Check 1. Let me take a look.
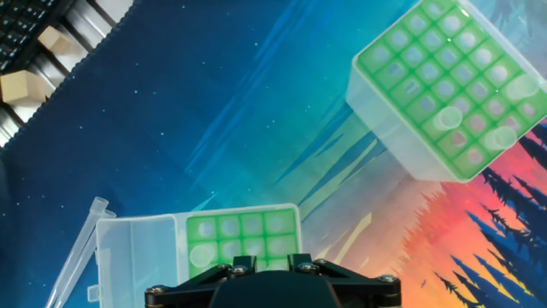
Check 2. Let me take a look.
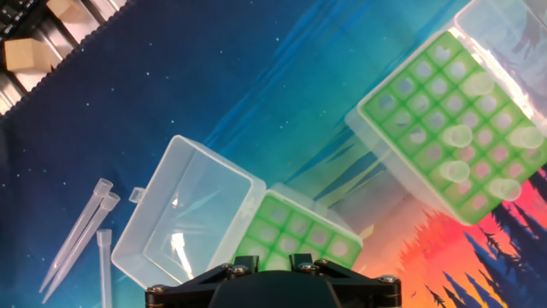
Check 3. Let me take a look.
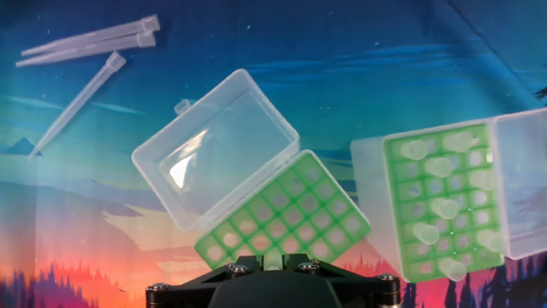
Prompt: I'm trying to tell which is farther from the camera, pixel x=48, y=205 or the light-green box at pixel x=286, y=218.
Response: Pixel x=48, y=205

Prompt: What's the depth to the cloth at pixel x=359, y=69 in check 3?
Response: 44.3 centimetres

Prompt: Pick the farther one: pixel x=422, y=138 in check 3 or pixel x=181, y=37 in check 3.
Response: Pixel x=181, y=37 in check 3

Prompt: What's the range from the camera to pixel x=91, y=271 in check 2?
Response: 44.0 centimetres

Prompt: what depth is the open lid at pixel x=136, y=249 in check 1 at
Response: 42.9 centimetres

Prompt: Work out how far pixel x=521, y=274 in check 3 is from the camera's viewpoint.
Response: 47.0 centimetres

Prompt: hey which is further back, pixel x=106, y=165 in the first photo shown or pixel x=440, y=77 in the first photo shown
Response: Pixel x=106, y=165 in the first photo shown

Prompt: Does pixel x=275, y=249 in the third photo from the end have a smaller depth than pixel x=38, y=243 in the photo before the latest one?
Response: Yes

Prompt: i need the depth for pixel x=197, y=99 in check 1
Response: 44.0 centimetres

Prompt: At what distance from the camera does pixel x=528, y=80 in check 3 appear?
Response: 45.5 centimetres

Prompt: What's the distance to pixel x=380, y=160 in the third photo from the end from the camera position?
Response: 41.7 centimetres

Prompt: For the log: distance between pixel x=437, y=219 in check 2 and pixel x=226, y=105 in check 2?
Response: 26.2 centimetres

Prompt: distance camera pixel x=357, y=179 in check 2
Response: 42.3 centimetres

